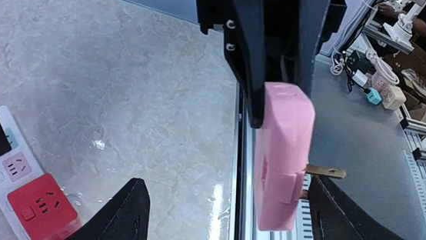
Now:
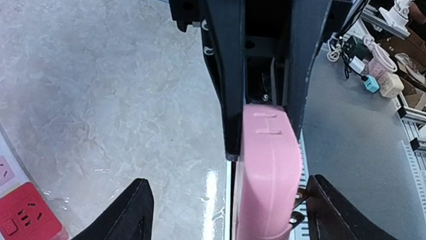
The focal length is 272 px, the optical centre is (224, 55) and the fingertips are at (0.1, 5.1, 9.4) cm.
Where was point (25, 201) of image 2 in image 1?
[44, 190]
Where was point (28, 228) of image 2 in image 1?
[45, 214]
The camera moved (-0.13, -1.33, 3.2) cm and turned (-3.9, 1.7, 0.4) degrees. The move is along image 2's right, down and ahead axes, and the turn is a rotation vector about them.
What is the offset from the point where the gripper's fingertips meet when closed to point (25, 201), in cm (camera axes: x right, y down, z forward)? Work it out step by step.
Same point in image 1: (44, 190)
Lens distortion: too large to triangulate
Depth ≈ 18.2 cm
Right of the camera ≈ -18.8 cm
Down from the camera ≈ 13.7 cm
Offset = (right, down, depth) − fingertips = (-18.8, 13.7, 18.2) − (0.1, 5.1, 9.4) = (-18.9, 8.6, 8.8) cm
Between the fingers? no
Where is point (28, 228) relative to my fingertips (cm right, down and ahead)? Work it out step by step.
Same point in image 1: (45, 214)
Lens distortion: too large to triangulate
Depth ≈ 16.5 cm
Right of the camera ≈ -17.7 cm
Down from the camera ≈ 15.5 cm
Offset = (right, down, depth) − fingertips = (-17.7, 15.5, 16.5) − (0.1, 5.1, 9.4) = (-17.8, 10.4, 7.1) cm
Between the fingers? no
